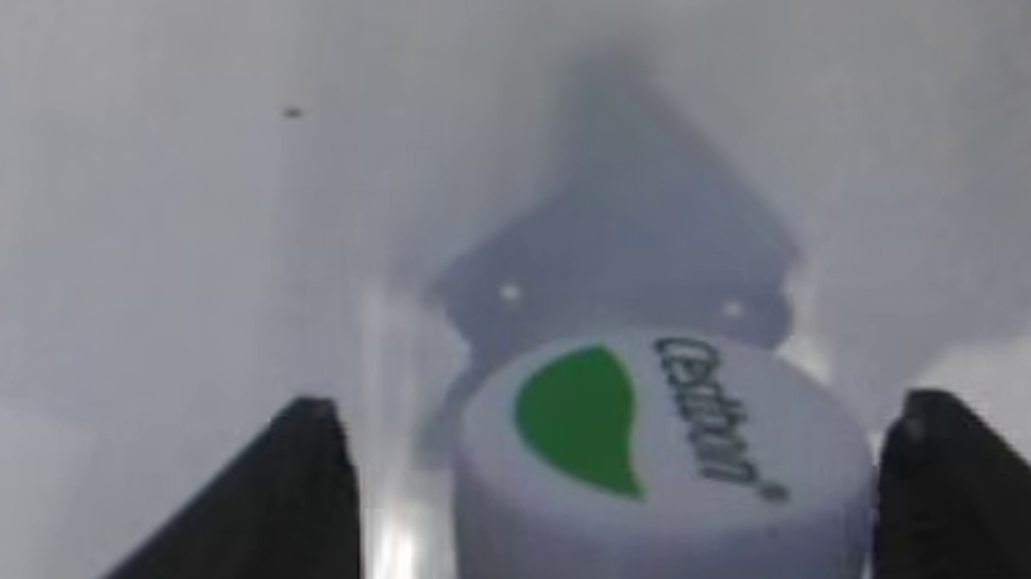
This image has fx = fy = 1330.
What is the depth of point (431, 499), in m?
0.136
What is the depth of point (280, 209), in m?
0.125
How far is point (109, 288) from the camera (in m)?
0.127
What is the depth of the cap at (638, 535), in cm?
9.6
